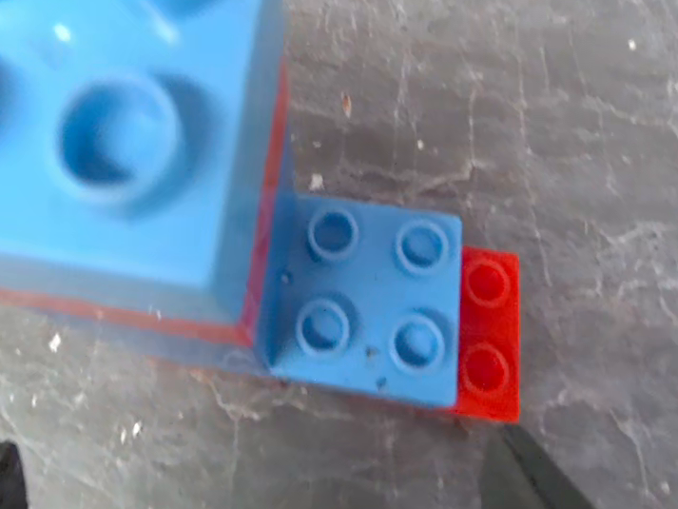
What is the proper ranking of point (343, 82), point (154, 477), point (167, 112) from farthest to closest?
1. point (343, 82)
2. point (154, 477)
3. point (167, 112)

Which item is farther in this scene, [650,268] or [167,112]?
[650,268]

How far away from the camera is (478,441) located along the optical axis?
177mm

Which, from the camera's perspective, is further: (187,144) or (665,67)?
(665,67)

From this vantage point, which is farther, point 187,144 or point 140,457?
point 140,457

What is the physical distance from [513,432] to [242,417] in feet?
0.287

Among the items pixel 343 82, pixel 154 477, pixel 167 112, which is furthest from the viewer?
pixel 343 82

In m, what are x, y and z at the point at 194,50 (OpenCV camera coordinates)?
(-0.012, -0.015, 0.048)

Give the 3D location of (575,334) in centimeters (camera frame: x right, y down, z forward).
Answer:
(6.0, 1.7, 18.4)

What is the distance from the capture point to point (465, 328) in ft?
0.473

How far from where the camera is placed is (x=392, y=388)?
0.120 metres

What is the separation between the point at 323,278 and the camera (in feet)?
0.406

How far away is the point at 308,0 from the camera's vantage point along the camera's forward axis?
20.3cm

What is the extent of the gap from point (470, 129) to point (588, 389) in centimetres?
7.1

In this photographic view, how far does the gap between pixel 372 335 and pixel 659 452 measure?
0.095m

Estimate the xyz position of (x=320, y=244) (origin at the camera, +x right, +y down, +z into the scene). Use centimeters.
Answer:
(-0.4, -0.3, 12.5)

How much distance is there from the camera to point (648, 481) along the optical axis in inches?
6.98

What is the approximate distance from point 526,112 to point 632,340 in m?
0.064

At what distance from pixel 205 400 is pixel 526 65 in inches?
5.21

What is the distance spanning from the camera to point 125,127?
0.046m

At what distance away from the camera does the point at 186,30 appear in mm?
49

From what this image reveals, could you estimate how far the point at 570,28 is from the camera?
0.673 ft

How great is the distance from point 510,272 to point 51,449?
122 mm
